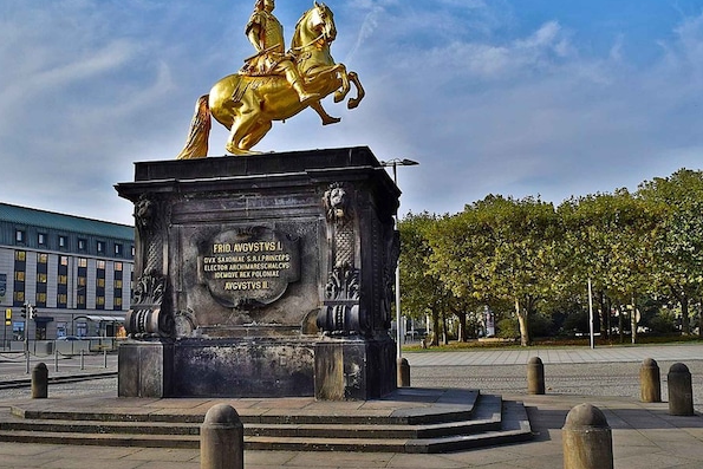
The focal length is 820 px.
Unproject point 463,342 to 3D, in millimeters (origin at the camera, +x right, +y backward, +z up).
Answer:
(8642, -63661, -8299)

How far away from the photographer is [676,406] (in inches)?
569

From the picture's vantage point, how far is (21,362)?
44.2 metres

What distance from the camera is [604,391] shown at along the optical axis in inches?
800

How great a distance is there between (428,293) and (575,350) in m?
14.5

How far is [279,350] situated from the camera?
44.2ft

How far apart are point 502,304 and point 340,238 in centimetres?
4926

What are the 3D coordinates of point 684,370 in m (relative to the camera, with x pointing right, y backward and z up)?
(5.76, -14.45, -2.35)

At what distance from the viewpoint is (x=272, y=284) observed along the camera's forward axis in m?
13.8

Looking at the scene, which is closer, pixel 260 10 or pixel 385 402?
pixel 385 402

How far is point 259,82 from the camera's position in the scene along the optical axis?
15.2 metres

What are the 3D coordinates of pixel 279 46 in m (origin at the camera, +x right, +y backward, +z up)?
(-1.35, -15.30, 3.53)

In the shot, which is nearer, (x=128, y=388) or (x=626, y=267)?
(x=128, y=388)

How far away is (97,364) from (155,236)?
2936 centimetres

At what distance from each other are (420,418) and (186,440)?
3.15 meters

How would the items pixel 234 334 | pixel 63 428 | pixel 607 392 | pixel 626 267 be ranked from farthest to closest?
pixel 626 267 → pixel 607 392 → pixel 234 334 → pixel 63 428

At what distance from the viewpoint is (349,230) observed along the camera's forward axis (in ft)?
44.3

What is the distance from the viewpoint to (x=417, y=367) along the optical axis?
110 ft

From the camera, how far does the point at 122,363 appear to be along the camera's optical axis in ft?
45.2

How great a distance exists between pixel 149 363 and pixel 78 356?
41.7 metres

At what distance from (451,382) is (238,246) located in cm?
1213

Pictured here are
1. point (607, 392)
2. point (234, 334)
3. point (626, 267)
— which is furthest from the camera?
point (626, 267)

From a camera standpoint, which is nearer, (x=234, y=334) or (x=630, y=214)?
(x=234, y=334)
